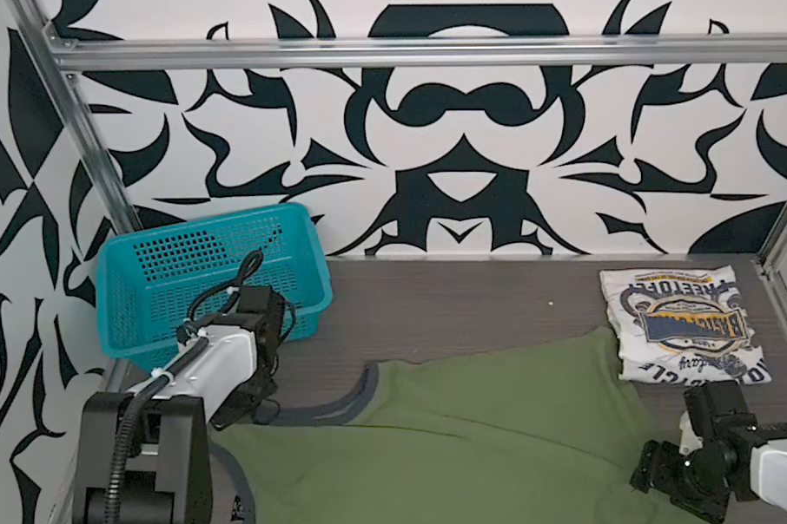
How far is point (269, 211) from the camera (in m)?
1.16
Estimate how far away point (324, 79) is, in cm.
101.3
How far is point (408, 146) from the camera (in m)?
1.10
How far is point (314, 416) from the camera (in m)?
1.00
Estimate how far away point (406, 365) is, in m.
1.06
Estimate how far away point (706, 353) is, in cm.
106.6
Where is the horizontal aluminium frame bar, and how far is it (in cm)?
(572, 51), 95.3 cm
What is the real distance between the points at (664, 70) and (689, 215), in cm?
30.3
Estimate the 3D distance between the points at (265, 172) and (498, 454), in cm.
61.8
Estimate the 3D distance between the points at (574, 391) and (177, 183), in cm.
76.5
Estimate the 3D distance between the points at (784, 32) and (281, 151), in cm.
78.8
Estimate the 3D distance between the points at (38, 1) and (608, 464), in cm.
103.2
